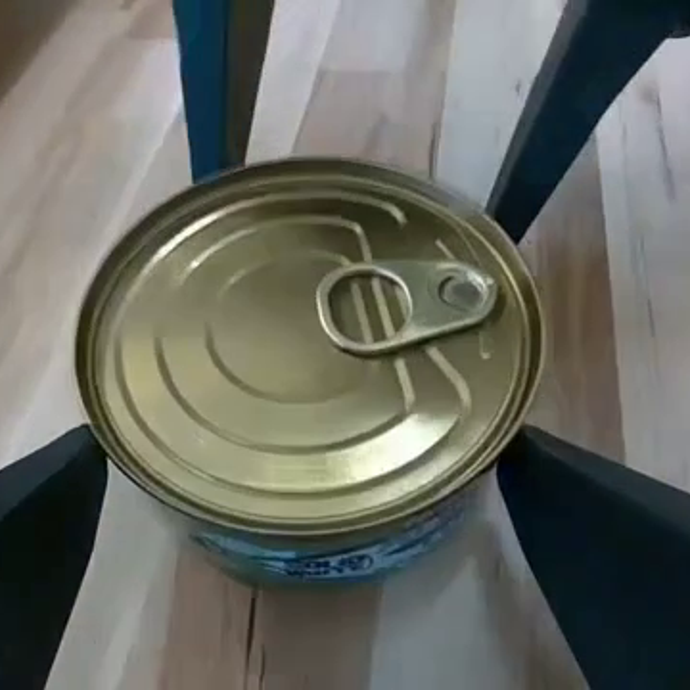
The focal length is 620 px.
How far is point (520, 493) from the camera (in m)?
0.099
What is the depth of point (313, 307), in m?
0.098
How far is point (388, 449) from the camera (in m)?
0.086
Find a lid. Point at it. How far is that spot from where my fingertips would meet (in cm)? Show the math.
Where the fingertips would meet: at (311, 459), depth ≈ 11.0 cm
Lid: at (311, 336), depth ≈ 9.5 cm
Ahead = object depth - fingertip depth = 9.5 - 11.0 = -1.5 cm
Right of the fingertips ≈ -0.1 cm
Down from the fingertips ≈ -2.1 cm
Straight-line distance = √(ahead² + right² + down²) = √((-1.5)² + (-0.1)² + (-2.1)²) = 2.6 cm
